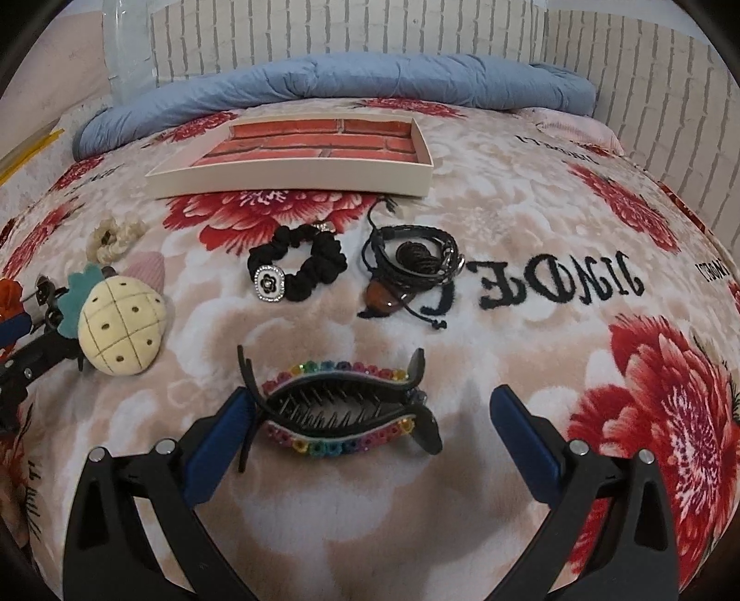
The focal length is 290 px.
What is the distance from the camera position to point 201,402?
114 millimetres

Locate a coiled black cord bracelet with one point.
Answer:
[417, 258]

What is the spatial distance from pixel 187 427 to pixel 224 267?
120 mm

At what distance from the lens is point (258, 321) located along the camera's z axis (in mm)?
155

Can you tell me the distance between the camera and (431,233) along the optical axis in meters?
0.20

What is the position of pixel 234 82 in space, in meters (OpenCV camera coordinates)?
(-0.409, -0.662, 0.584)

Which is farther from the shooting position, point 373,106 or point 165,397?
point 373,106

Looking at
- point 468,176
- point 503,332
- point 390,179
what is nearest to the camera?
point 503,332

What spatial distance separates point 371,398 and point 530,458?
0.06 meters

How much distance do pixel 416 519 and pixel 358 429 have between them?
45mm

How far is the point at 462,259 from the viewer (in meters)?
0.18

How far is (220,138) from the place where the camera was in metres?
0.38

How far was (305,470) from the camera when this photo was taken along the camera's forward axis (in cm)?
9.8

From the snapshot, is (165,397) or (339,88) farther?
(339,88)

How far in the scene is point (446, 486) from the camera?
0.316ft

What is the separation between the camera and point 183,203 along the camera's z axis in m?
0.25

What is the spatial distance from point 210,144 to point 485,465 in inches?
20.43

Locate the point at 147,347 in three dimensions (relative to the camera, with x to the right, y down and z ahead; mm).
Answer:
(-124, 24, 121)
